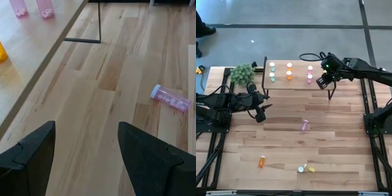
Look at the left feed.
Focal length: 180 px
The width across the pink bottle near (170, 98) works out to 2.3 centimetres.
